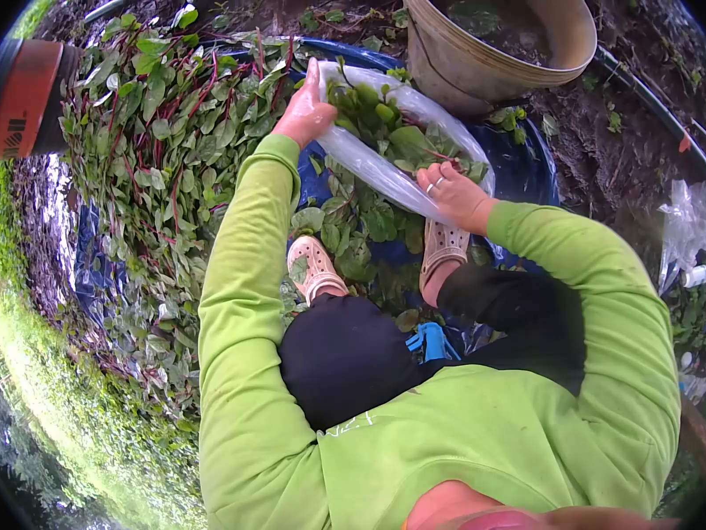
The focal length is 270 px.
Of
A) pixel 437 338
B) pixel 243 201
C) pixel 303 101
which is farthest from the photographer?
pixel 437 338

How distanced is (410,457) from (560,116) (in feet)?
2.783

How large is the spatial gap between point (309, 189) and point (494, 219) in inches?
16.85

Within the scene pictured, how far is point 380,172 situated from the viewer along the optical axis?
40.2cm

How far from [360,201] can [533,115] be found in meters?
0.533

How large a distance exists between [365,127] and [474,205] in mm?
256

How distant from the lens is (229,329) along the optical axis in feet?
0.752

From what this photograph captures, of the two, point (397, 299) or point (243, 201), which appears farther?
point (397, 299)

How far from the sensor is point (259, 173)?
28.1cm

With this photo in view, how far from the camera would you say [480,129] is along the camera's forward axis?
1.847ft

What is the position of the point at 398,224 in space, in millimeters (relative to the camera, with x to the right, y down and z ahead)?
(108, -97, 638)

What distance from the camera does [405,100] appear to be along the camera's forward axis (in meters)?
0.427

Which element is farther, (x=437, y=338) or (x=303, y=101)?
(x=437, y=338)

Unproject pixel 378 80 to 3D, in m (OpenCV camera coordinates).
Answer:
(0.046, -0.348, 0.423)

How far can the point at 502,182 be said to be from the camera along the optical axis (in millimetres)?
598

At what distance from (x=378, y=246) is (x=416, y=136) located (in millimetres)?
287

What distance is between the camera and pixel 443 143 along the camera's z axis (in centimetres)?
45.6

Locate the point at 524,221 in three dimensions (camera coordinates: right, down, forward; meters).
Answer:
(0.230, -0.057, 0.307)

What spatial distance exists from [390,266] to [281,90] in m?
0.526

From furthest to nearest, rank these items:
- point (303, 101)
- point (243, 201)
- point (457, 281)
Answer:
1. point (457, 281)
2. point (303, 101)
3. point (243, 201)

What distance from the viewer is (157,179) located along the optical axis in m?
0.465

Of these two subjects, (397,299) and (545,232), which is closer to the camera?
(545,232)

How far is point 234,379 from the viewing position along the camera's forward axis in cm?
19.7
